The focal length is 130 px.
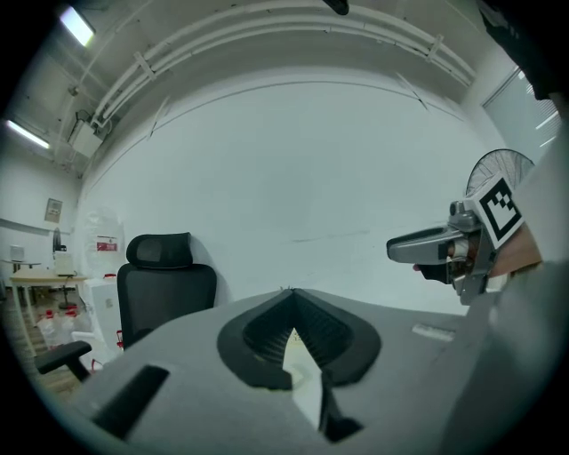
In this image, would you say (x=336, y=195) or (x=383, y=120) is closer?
(x=336, y=195)

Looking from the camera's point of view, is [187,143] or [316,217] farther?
[187,143]

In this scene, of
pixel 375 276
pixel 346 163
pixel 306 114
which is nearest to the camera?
pixel 375 276

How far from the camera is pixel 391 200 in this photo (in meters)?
0.511

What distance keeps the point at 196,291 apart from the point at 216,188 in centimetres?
46.6

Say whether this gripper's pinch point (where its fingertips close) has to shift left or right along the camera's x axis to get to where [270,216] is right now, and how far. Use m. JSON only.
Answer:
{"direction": "left", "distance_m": 0.075}

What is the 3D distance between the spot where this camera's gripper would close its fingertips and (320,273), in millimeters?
421

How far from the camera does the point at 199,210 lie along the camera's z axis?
58.1 cm

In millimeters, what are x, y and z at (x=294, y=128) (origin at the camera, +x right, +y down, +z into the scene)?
(40, -510, 612)

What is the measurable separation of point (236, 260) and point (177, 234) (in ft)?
1.079

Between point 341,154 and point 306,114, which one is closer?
point 341,154

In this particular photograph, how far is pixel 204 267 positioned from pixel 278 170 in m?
0.534

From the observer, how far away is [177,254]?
1.554ft

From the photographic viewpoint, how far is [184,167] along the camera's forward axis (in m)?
0.638

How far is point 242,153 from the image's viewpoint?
24.05 inches

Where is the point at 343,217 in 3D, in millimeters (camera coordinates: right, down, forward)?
(229, -34, 519)

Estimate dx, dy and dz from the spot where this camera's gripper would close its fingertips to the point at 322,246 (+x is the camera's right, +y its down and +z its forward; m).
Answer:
(0.129, 0.029, 0.398)

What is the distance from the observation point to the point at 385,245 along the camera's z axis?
0.484m

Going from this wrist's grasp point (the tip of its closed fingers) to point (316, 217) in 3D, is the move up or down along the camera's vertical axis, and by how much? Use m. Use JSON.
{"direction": "up", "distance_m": 0.087}

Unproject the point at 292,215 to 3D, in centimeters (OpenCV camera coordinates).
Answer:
(2.0, -4.1, 53.8)

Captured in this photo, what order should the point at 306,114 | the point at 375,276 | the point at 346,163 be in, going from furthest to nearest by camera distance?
the point at 306,114 > the point at 346,163 > the point at 375,276

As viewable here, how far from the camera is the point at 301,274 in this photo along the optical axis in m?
0.498

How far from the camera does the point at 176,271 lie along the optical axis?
0.460 m

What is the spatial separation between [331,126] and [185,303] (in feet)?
3.522

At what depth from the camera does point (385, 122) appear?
1.922 ft

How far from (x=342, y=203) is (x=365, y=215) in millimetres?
112

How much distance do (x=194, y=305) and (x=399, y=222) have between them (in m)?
0.932
